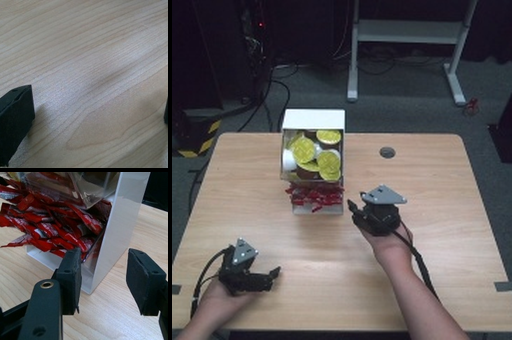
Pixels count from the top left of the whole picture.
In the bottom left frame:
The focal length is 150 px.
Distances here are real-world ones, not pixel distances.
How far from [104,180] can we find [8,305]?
0.19 m

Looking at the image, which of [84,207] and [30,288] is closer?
[84,207]

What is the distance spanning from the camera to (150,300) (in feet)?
0.25

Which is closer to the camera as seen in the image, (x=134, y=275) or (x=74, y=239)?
(x=134, y=275)

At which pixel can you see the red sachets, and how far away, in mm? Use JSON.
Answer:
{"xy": [45, 224], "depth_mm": 162}

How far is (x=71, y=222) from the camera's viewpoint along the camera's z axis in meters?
0.16

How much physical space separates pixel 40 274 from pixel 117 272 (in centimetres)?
12.3

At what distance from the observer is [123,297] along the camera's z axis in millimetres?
213

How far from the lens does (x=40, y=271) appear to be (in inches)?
9.69

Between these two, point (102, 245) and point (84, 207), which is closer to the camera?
point (84, 207)

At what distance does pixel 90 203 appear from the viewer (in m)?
0.12

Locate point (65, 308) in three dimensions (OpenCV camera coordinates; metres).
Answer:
(-0.010, 0.027, 0.080)

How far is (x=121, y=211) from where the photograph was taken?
16.7cm

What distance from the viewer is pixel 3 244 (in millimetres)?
288

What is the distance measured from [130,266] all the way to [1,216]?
161 mm

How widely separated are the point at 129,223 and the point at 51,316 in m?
0.19

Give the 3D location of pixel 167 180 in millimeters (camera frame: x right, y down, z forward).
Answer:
(768, -698, 1346)

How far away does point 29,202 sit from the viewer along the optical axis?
15.0 cm
